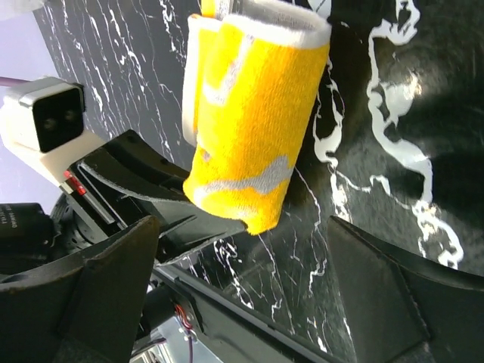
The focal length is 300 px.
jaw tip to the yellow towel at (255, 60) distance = 0.076 meters
